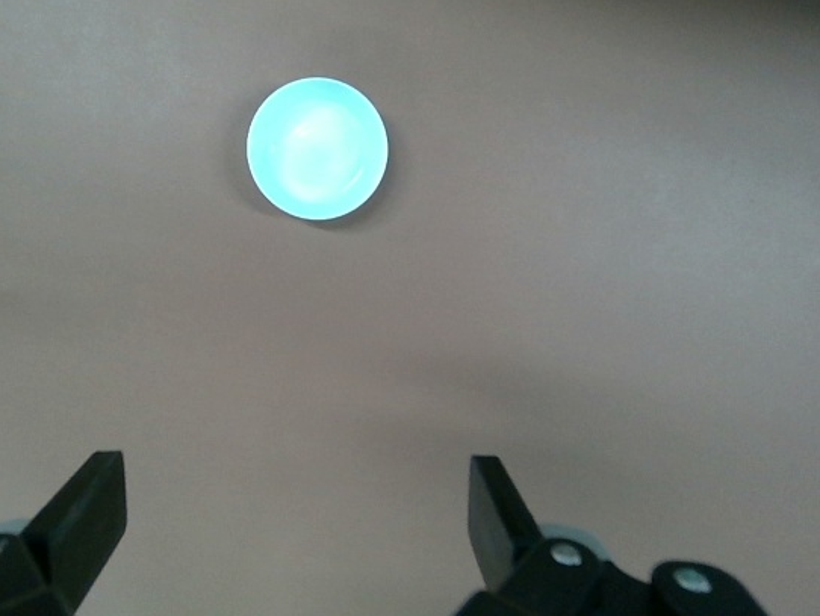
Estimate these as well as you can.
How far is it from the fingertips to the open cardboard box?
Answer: Not in the image.
